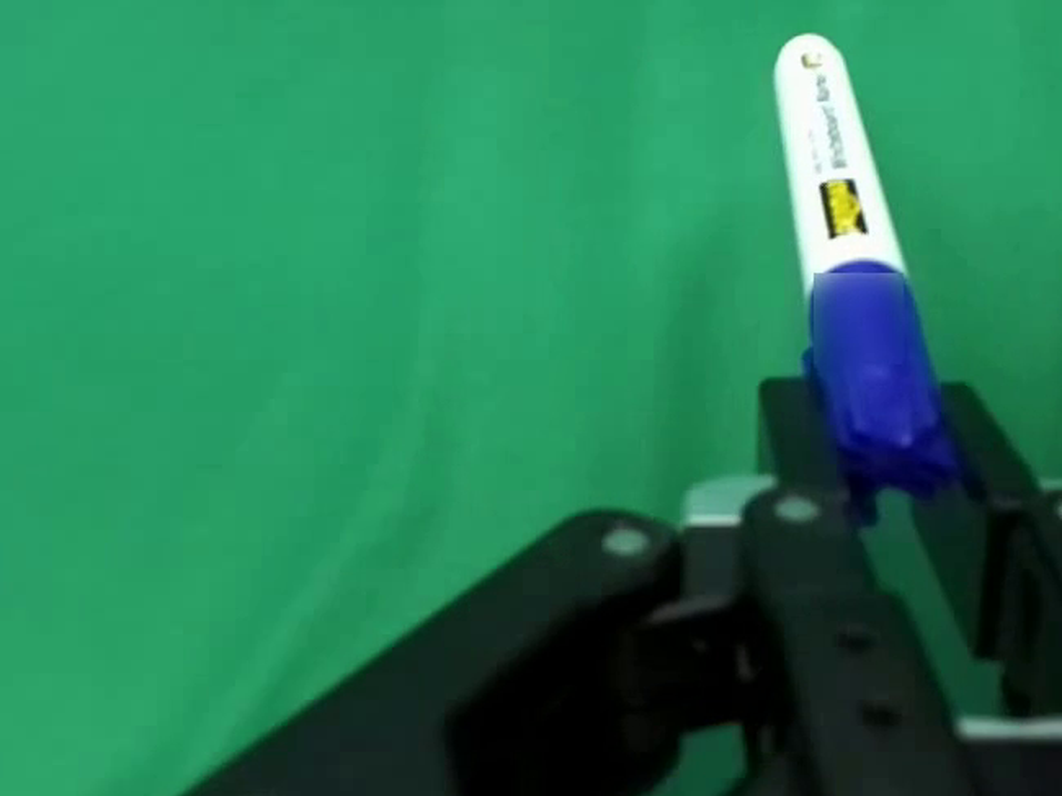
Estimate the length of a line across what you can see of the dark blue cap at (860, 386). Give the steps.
Real size: about 1.5 cm
Endpoints: (821, 397), (930, 367)
Size in pixels = sqrt((930 - 821)^2 + (397 - 367)^2) = 113 px
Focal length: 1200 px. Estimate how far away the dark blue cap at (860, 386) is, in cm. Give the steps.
Depth = focal length * real size / size in pixels = 1200 * 1.5 / 113 = 15.9 cm
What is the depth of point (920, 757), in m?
0.084
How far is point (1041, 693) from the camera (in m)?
0.126
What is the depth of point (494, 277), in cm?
28.6
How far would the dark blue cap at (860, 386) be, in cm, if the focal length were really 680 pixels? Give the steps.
Depth = focal length * real size / size in pixels = 680 * 1.5 / 113 = 9.0 cm
